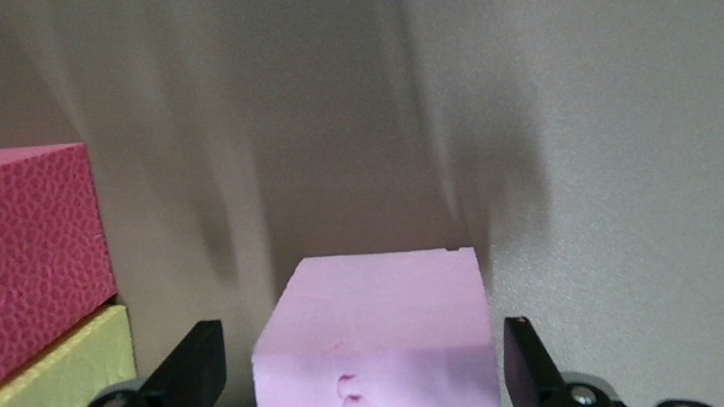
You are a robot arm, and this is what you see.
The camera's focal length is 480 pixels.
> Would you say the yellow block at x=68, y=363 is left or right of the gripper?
left
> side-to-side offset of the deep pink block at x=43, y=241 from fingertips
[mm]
left by 104 mm
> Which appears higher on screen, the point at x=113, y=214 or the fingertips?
the point at x=113, y=214
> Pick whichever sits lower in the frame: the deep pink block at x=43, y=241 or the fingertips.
the fingertips
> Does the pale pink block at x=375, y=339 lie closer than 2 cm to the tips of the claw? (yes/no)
no
